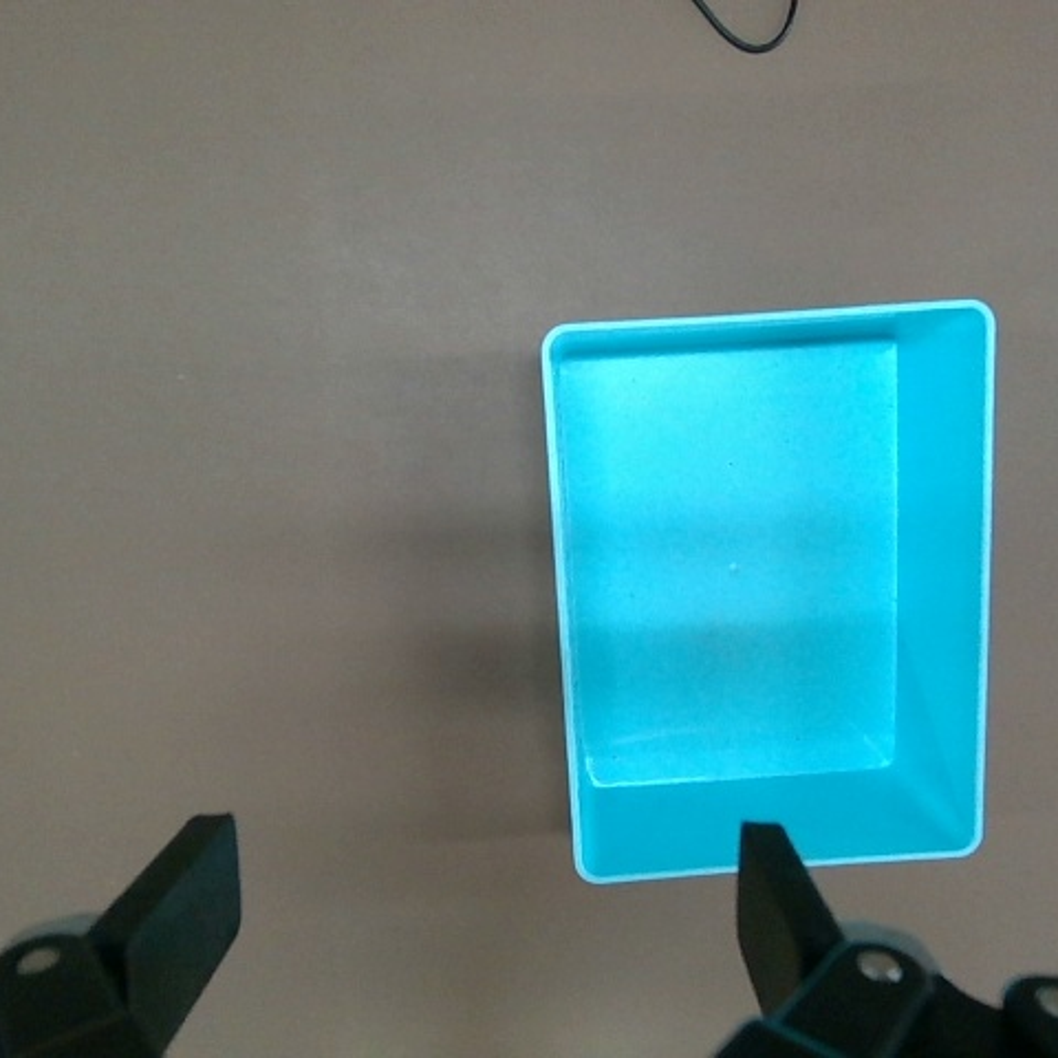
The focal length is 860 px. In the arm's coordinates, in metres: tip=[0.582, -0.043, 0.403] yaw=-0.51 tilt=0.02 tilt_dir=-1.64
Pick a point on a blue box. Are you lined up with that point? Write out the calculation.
Blue box: at (774, 479)
Spot straight below the gripper: (524, 542)
Offset right in the picture ≈ 0.164 m
Offset up in the picture ≈ 0.039 m
Picture right, in the arm's axes = (cos(yaw), sin(yaw)) = (cos(-0.51), sin(-0.51)) = (0.873, -0.488)
Picture up, in the arm's axes = (-sin(yaw), cos(yaw)) = (0.488, 0.873)
Move = offset right × picture right + offset up × picture up = 0.164 × (0.873, -0.488) + 0.039 × (0.488, 0.873) = (0.162, -0.046) m
Target = tip + move = (0.582, -0.043) + (0.162, -0.046) = (0.744, -0.089) m
Distance to move = √(0.162² + (-0.046)²) = 0.168 m
Lined up (within 0.02 m)? 0.168 ≥ 0.02, so no
